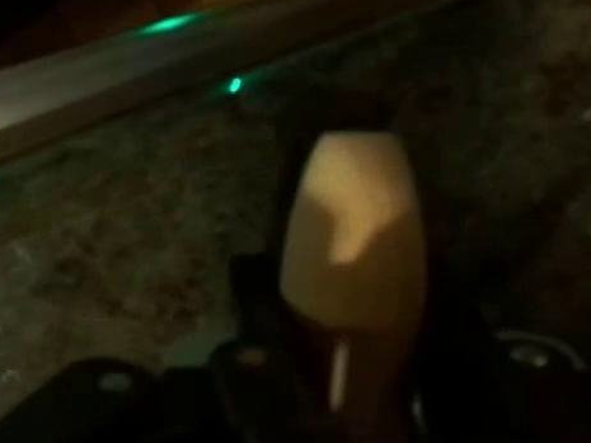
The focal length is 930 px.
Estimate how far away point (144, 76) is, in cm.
22.8
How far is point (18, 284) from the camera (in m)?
0.191
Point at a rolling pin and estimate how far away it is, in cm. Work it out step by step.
Pixel: (353, 232)
Edges: (300, 321), (422, 321)
Size in pixels = 422 - 300 = 122 px
Actual size ≈ 1.9 cm
Distance = focal length · actual size / size in pixels = 930 · 1.9 / 122 = 14.5 cm
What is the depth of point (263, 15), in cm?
22.4
